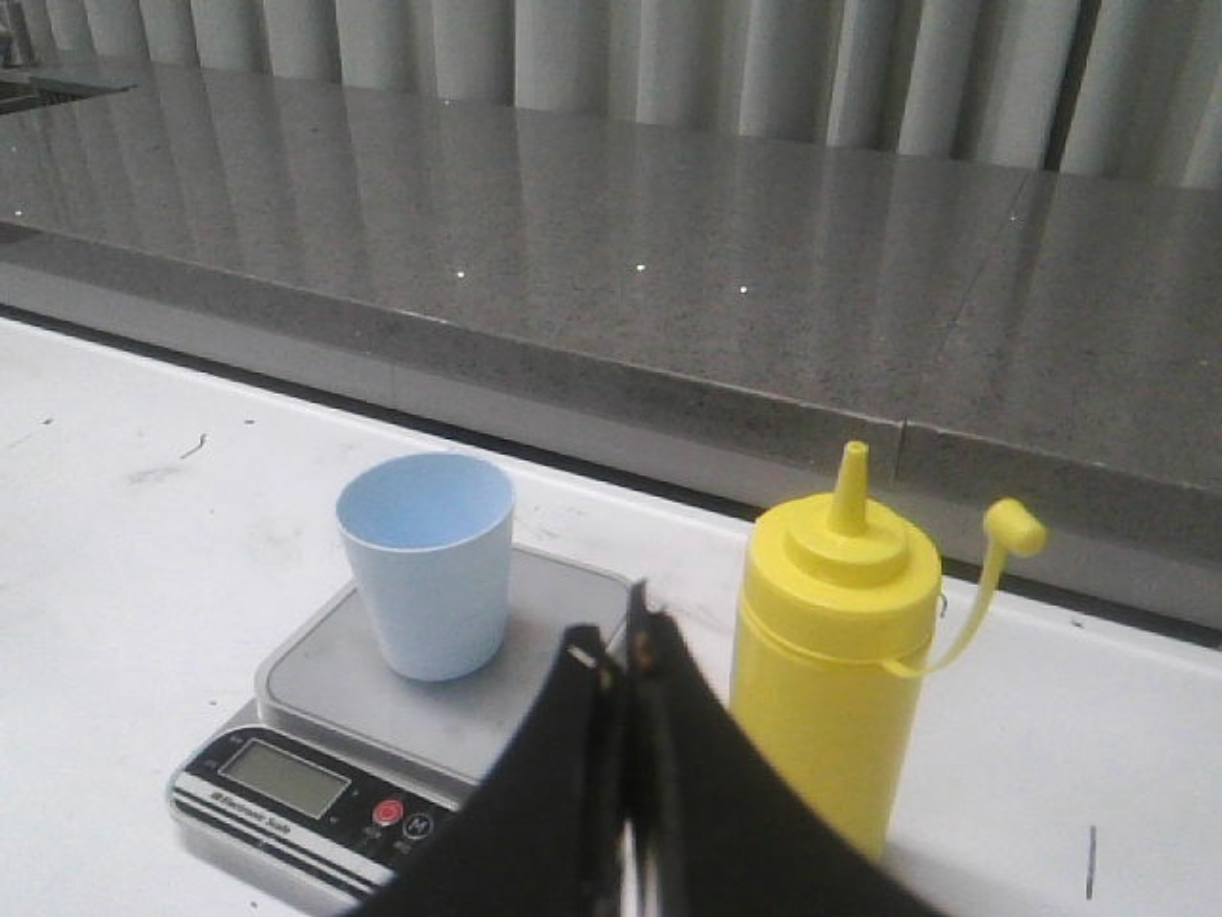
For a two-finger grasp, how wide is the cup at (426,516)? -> About 2.6 inches.
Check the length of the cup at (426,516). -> It comes to about 3.9 inches.
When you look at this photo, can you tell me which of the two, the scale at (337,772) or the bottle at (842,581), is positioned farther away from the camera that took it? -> The scale, by depth.
